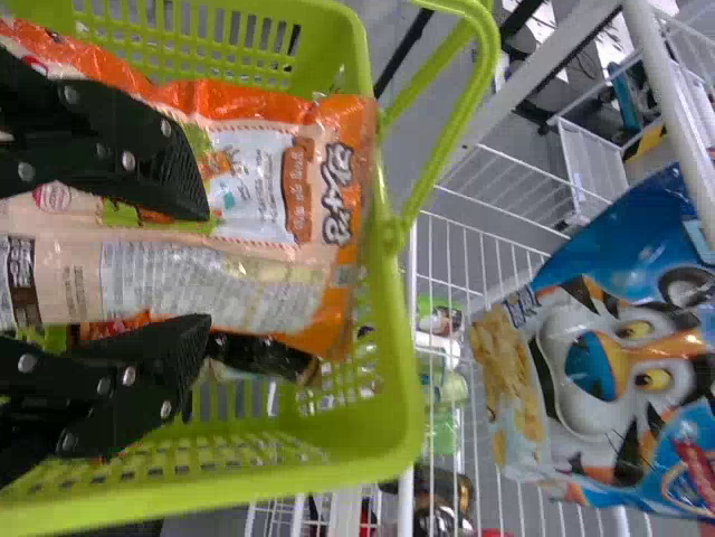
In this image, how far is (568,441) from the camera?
350 millimetres

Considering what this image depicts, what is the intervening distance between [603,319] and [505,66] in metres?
2.079

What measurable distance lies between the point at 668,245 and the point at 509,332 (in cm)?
14.6

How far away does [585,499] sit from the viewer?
381 millimetres

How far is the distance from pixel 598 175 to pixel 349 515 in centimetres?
179.9

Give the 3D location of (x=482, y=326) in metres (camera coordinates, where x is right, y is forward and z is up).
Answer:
(0.120, 0.443, -0.061)

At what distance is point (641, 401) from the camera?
320mm

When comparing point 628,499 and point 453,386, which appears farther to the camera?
point 453,386

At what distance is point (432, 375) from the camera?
25.90 inches

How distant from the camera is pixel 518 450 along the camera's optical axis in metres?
0.382

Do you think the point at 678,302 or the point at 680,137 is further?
the point at 678,302

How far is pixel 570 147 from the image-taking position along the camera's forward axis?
1885 millimetres

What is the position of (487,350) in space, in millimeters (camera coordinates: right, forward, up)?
(123, 431, -83)

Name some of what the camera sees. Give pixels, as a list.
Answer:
- dark package (263, 356)
- orange-and-beige bag (268, 214)
- basket (408, 413)

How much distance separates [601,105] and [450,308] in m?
2.113

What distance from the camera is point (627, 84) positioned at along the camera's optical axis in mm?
2196

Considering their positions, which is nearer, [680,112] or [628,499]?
[680,112]

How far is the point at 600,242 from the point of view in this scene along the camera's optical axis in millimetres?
382
